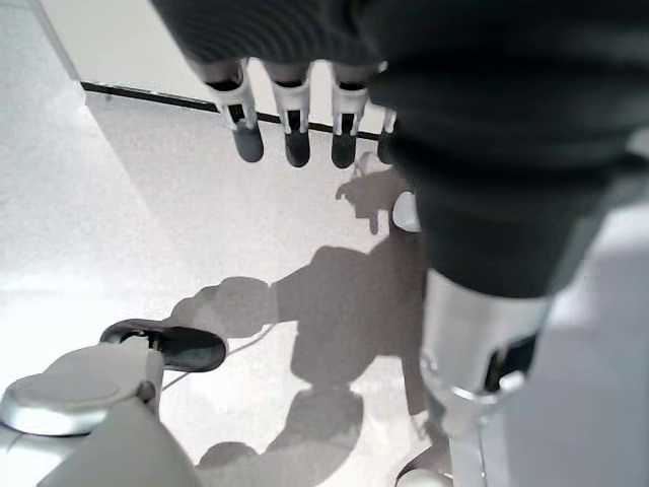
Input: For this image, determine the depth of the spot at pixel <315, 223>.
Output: 25.2 inches.
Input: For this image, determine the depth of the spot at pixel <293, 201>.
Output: 25.0 inches.
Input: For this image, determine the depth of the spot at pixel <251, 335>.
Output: 22.0 inches.
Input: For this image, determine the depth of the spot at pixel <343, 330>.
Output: 24.0 inches.
